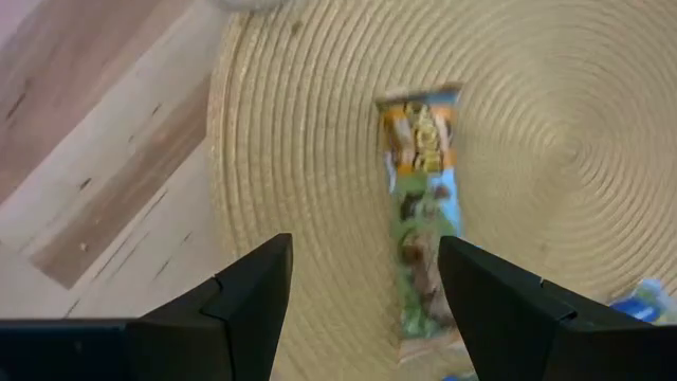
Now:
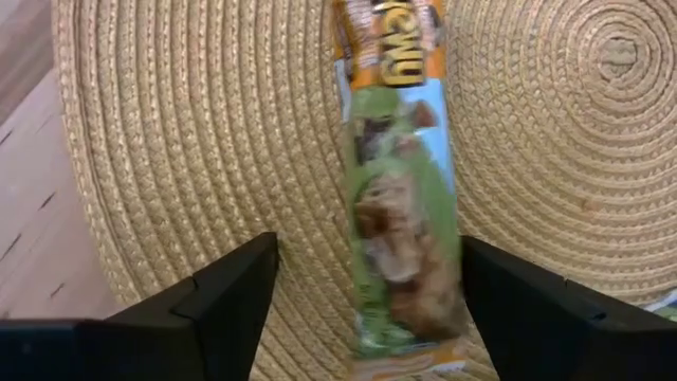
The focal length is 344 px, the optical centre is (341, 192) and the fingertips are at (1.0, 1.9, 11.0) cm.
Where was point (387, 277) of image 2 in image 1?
[421, 289]
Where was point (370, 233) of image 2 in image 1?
[411, 262]
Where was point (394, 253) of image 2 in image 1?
[425, 275]
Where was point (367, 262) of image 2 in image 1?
[409, 280]
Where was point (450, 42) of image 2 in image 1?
[458, 143]
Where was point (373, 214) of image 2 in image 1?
[413, 250]
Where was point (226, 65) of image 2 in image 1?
[316, 151]
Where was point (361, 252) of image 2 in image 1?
[404, 274]
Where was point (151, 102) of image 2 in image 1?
[268, 175]
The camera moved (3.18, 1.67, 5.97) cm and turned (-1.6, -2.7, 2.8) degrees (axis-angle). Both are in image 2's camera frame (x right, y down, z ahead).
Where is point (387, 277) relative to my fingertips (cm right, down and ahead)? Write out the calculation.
In image 1: (421, 289)
Lens distortion: small
Corrected for the turn = (421, 289) rotated by (1.6, 2.7, -2.8) degrees = (442, 275)
Parallax in x = 442 - 387 = 55 px
Pixels from centre = 442 - 341 = 101 px
Depth = (focal length * move right - pixels from centre * move ahead) / parallax = (344 * 3.18 - 101 * 5.97) / 55 = (1093.92 - 602.97) / 55 = 490.95 / 55 = 8.9 cm
Right of the camera = (x - centre x) * depth / focal length = (387 - 341) * 8.9 / 344 = 1.2 cm
Down from the camera = (y - centre y) * depth / focal length = (277 - 192) * 8.9 / 344 = 2.2 cm
From the fingertips = (right, down, depth) - fingertips = (1.2, 2.2, 8.9) - (1.0, 1.9, 11.0) = (0.2, 0.3, -2.1) cm
Would the fingertips close on that exact spot? yes
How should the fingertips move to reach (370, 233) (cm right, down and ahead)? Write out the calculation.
In image 1: (411, 262)
Lens distortion: small
Corrected for the turn = (411, 262) rotated by (1.6, 2.7, -2.8) degrees = (431, 249)
Parallax in x = 431 - 370 = 61 px
Pixels from centre = 431 - 341 = 90 px
Depth = (focal length * move right - pixels from centre * move ahead) / parallax = (344 * 3.18 - 90 * 5.97) / 61 = (1093.92 - 537.3) / 61 = 556.62 / 61 = 9.1 cm
Right of the camera = (x - centre x) * depth / focal length = (370 - 341) * 9.1 / 344 = 0.8 cm
Down from the camera = (y - centre y) * depth / focal length = (233 - 192) * 9.1 / 344 = 1.1 cm
From the fingertips = (right, down, depth) - fingertips = (0.8, 1.1, 9.1) - (1.0, 1.9, 11.0) = (-0.2, -0.8, -1.9) cm
Would the fingertips close on that exact spot? maybe
